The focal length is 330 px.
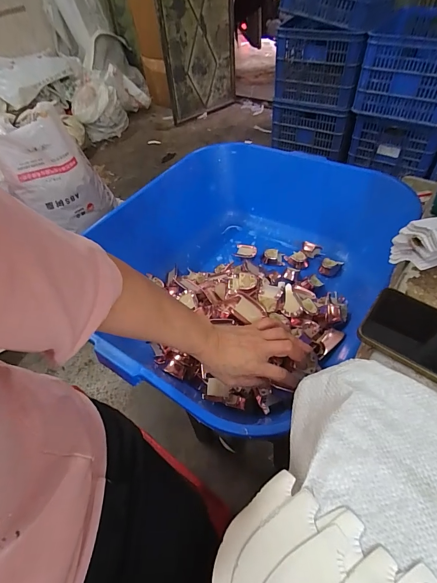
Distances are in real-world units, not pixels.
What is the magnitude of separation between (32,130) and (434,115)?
1.70 meters

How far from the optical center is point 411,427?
272 mm

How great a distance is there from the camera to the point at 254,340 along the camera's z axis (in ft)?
1.38

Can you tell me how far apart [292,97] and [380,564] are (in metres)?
2.05

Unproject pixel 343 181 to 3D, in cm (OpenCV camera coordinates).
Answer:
(28.0, -24.5, 73.5)

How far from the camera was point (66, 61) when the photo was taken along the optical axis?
7.076ft

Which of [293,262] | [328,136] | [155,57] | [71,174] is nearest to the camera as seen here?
[293,262]

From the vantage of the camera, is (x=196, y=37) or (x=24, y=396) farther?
(x=196, y=37)

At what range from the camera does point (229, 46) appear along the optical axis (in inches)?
90.98

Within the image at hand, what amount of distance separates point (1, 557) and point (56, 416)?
112 millimetres

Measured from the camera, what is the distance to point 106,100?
2.01 meters

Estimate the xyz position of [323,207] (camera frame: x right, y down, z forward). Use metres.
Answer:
(0.250, -0.200, 0.783)

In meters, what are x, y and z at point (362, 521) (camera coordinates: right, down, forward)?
(0.102, 0.163, 0.233)

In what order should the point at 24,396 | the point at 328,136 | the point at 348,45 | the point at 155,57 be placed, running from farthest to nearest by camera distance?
the point at 155,57
the point at 328,136
the point at 348,45
the point at 24,396

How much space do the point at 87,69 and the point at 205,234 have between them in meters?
2.13

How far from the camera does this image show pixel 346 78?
5.387 feet

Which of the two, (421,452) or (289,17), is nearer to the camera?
(421,452)

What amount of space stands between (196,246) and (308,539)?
67.2 centimetres

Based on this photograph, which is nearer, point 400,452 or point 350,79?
point 400,452

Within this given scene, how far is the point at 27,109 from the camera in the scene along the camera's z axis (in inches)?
79.57

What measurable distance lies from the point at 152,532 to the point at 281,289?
0.33 m

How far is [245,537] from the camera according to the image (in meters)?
0.24

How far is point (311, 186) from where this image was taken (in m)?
0.78
